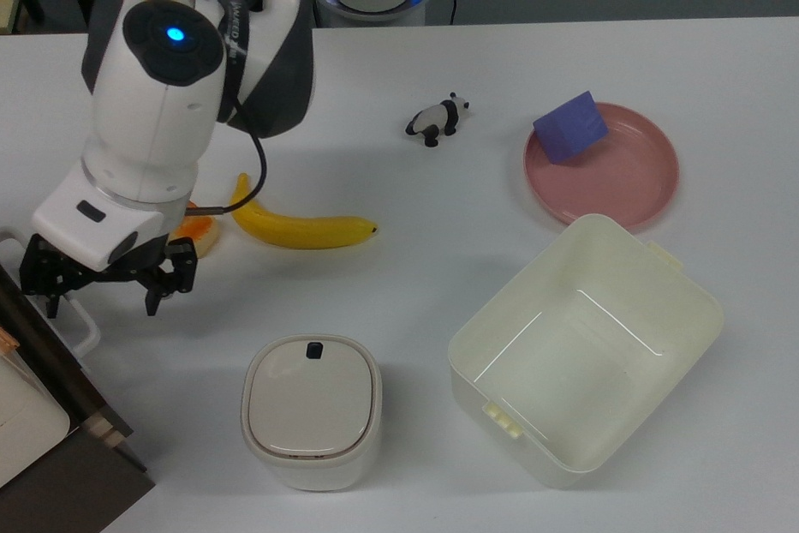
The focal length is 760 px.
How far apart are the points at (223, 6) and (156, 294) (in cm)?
29.6
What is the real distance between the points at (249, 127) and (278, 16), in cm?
9.5
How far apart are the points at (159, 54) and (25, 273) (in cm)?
29.7
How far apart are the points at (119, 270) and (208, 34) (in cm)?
23.7
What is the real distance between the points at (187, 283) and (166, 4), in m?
0.302
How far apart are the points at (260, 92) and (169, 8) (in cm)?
10.7
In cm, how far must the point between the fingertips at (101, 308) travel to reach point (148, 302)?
4.5
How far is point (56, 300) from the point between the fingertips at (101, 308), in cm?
5.8
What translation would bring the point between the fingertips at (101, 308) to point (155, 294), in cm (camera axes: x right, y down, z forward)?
5.6, -1.4, -0.4
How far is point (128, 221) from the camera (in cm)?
60.0
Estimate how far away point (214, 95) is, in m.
0.550
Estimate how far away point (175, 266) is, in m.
0.739
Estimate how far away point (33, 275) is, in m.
0.679
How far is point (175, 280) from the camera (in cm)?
77.0
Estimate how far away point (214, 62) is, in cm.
54.0
